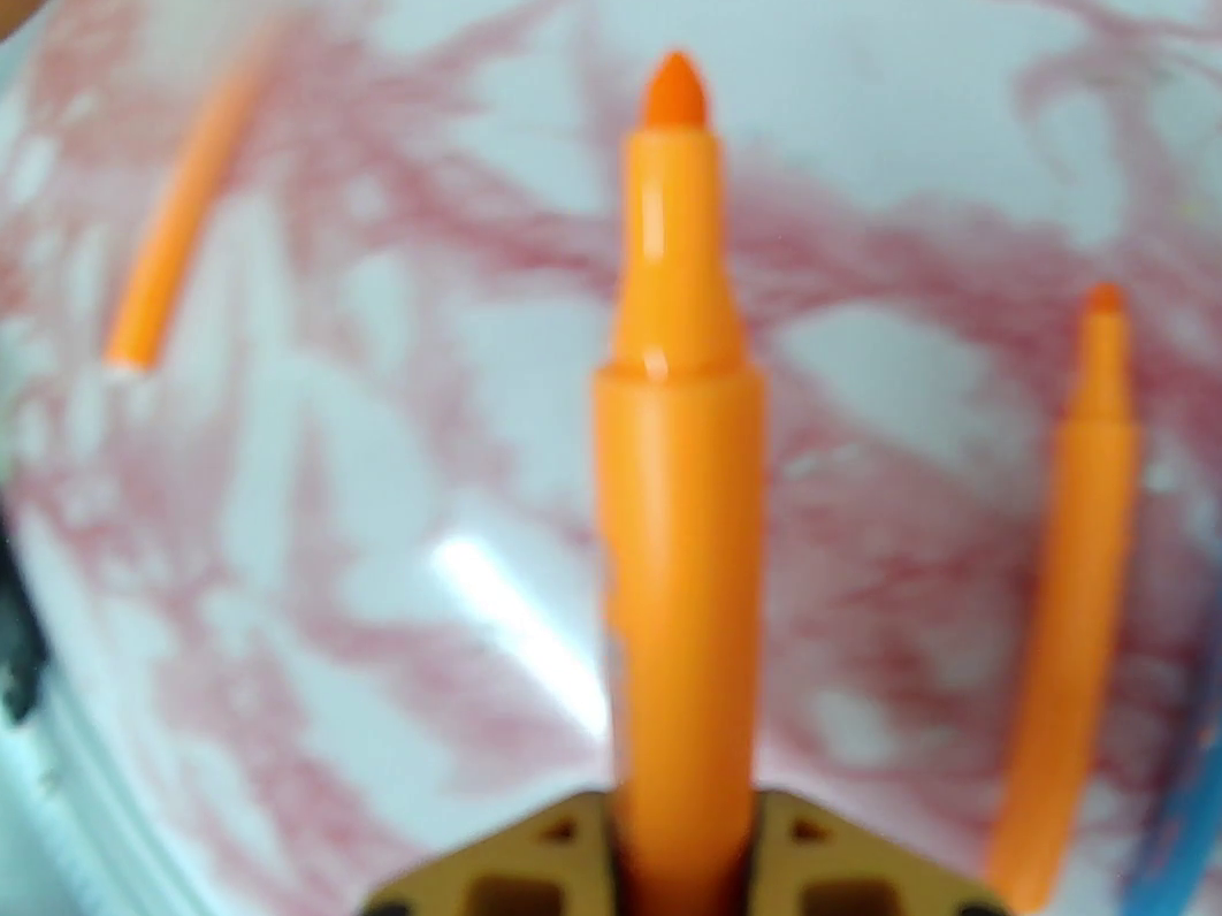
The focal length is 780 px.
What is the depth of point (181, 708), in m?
0.18
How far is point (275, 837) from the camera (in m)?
0.17
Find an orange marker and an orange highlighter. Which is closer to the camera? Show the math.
Orange marker: at (677, 398), depth ≈ 6.2 cm
Orange highlighter: at (1097, 443), depth ≈ 11.7 cm
Depths: 6.2 < 11.7
Answer: orange marker
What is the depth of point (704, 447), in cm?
6.3
